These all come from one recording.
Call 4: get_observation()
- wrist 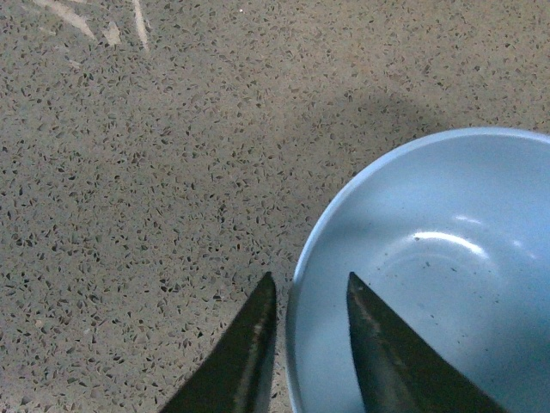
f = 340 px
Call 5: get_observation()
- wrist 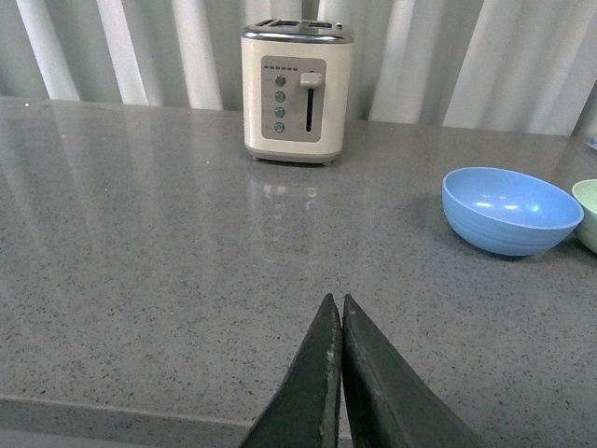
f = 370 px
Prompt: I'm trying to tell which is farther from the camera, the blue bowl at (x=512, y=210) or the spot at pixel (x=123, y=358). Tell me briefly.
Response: The blue bowl at (x=512, y=210).

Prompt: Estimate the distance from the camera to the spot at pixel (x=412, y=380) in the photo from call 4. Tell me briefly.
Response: Estimated at 62 mm.

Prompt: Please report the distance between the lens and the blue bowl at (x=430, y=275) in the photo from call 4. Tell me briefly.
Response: Roughly 150 mm from the viewpoint.

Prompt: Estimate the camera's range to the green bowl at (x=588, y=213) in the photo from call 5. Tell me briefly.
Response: About 367 mm from the camera.

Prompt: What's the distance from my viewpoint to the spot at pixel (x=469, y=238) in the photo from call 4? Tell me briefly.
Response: 149 mm.

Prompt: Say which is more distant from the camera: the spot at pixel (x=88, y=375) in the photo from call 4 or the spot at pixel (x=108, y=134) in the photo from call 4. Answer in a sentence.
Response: I'd go with the spot at pixel (x=108, y=134) in the photo from call 4.

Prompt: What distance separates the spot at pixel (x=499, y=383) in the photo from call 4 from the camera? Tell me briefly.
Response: Around 140 mm.

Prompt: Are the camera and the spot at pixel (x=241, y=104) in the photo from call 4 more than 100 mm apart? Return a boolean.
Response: True

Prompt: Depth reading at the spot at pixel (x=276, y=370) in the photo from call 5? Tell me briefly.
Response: Depth: 259 mm.

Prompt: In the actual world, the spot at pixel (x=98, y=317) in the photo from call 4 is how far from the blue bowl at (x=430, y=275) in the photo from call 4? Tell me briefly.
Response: 141 mm

